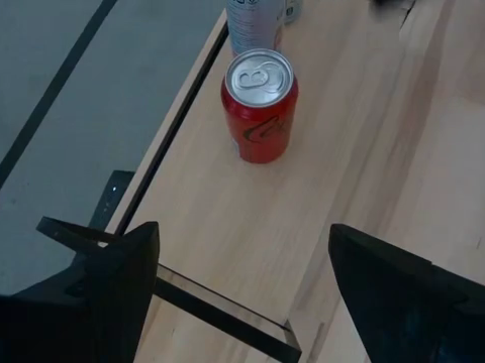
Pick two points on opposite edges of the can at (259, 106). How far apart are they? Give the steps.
True size ≈ 5.7 cm
Endpoints: (224, 106), (295, 106)
Apparent size = 295 - 224 = 71 px
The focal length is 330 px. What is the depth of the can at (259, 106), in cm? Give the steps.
Distance = focal length · true size / apparent size = 330 · 5.7 / 71 = 26.5 cm
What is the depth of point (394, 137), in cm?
40.3
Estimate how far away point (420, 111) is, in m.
0.408
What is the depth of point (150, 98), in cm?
145.2
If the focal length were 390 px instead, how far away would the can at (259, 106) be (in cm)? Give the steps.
Distance = focal length · true size / apparent size = 390 · 5.7 / 71 = 31.3 cm
